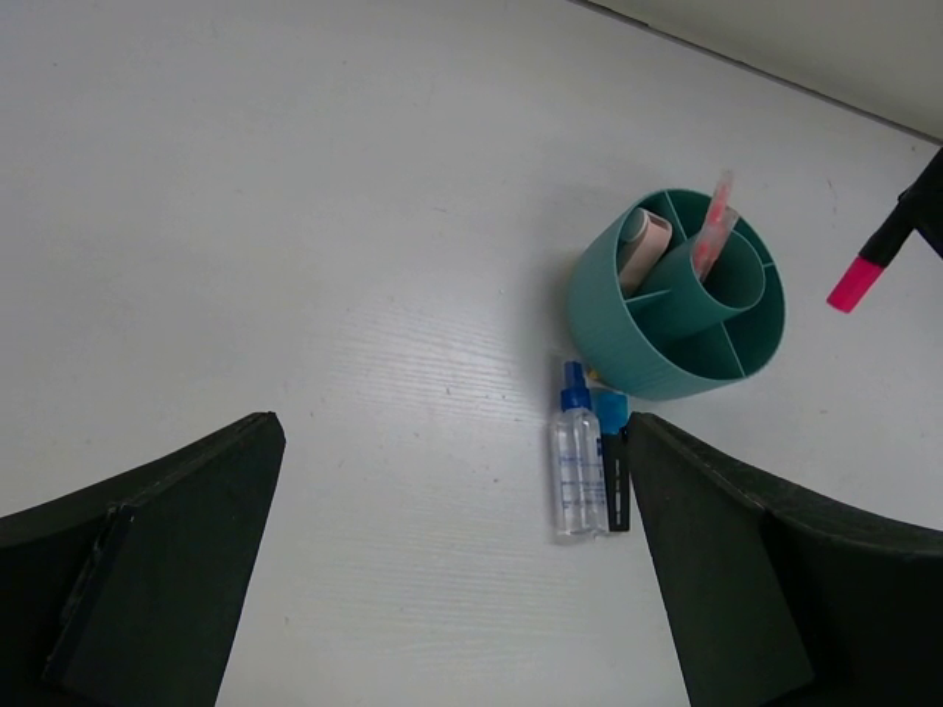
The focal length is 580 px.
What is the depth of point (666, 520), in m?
0.121
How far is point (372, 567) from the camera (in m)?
0.376
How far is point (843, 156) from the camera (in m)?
0.653
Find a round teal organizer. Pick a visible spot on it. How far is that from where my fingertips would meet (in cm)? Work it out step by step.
Where the fingertips would meet: at (453, 425), depth ~ 14.9 cm
Round teal organizer: at (685, 338), depth ~ 43.7 cm
Ahead = object depth - fingertip depth = 43.7 - 14.9 = 28.8 cm
Right of the fingertips ~ 16.6 cm
Down from the fingertips ~ -3.5 cm
Straight-line distance = sqrt(ahead**2 + right**2 + down**2) = sqrt(28.8**2 + 16.6**2 + (-3.5)**2) = 33.4 cm
